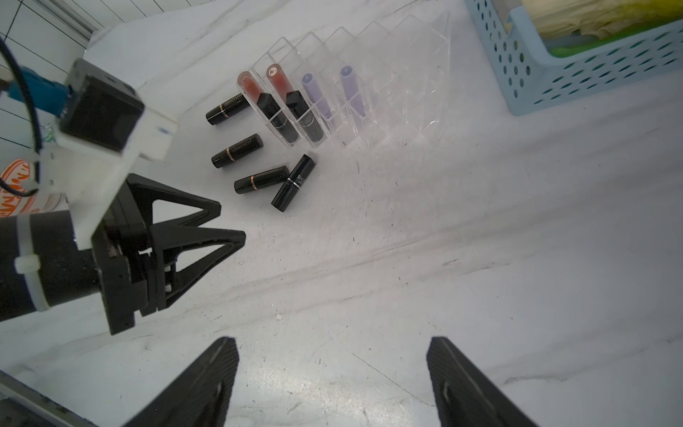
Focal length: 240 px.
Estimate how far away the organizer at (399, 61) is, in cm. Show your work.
Real size: about 25.7 cm
Opposite edges: (243, 92), (448, 76)
Apparent size = sqrt((448 - 243)^2 + (92 - 76)^2) = 206 px
Depth = focal length * real size / apparent size = 240 * 25.7 / 206 = 29.9 cm
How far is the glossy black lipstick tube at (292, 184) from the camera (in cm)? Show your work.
Real size: about 7.6 cm
Opposite edges: (276, 208), (310, 158)
Apparent size = sqrt((310 - 276)^2 + (208 - 158)^2) = 60 px
Depth = focal length * real size / apparent size = 240 * 7.6 / 60 = 30.4 cm
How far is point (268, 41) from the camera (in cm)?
41.6
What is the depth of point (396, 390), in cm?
24.4
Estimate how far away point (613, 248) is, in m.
0.221
